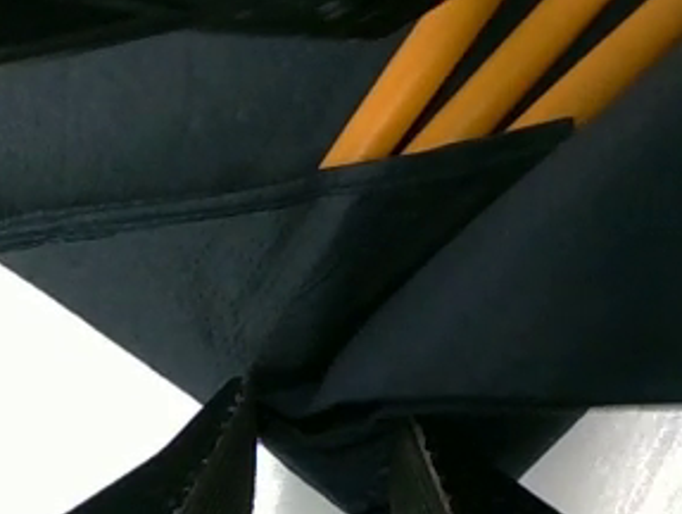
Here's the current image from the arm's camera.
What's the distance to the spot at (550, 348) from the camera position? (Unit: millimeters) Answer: 140 millimeters from the camera.
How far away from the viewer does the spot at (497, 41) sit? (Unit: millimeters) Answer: 149 millimeters.
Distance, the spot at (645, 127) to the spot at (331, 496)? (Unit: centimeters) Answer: The distance is about 7.6 centimeters.
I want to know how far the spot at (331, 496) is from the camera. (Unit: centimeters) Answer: The depth is 15.2 centimeters.
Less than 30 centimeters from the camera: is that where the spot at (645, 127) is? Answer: yep
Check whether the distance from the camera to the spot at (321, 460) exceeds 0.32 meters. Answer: nope
